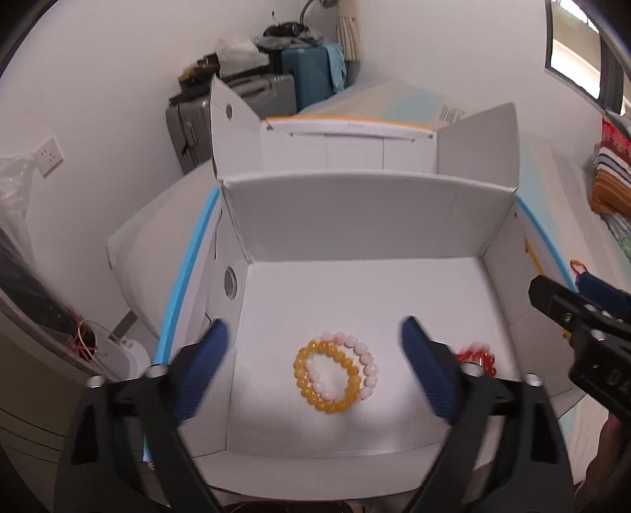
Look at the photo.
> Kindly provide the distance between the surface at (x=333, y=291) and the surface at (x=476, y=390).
roughly 217 mm
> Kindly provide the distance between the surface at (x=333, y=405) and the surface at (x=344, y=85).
roughly 1368 mm
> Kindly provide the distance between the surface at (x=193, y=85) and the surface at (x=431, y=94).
roughly 1047 mm
